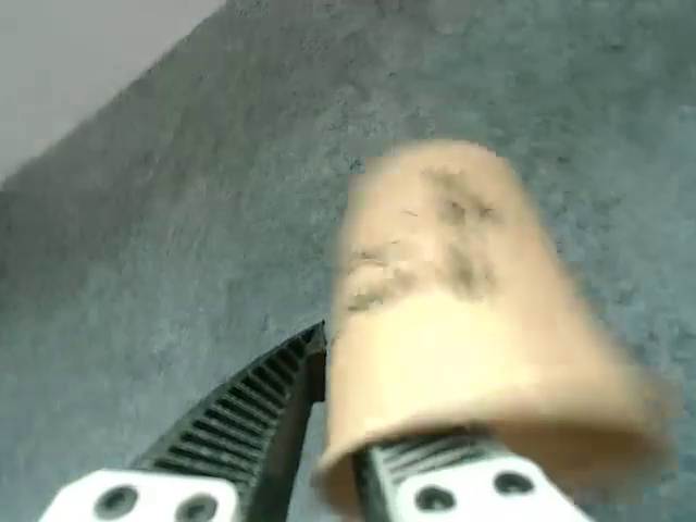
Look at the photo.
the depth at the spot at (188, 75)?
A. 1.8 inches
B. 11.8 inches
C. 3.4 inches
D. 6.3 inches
B
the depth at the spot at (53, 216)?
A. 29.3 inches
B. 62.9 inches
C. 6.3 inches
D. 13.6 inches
D
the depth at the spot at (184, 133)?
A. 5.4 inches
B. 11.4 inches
B
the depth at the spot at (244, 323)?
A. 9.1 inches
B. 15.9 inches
A
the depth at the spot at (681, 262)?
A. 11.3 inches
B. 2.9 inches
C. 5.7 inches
C
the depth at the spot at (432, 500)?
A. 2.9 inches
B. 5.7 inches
A
